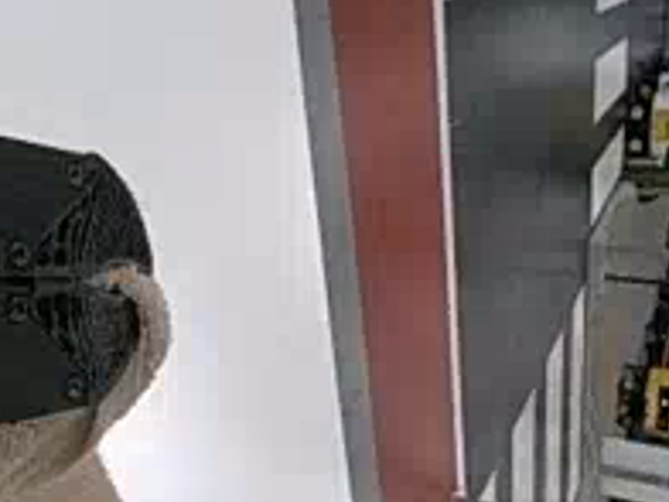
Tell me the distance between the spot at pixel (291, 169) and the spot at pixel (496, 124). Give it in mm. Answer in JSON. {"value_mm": 3449}
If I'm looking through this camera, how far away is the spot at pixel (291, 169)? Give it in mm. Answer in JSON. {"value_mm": 550}
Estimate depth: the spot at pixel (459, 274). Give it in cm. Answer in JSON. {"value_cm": 347.9}
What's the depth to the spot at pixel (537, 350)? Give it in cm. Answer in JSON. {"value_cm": 509.3}
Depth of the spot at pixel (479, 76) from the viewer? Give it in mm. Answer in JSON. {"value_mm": 3508}
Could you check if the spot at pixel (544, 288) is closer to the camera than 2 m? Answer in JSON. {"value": false}
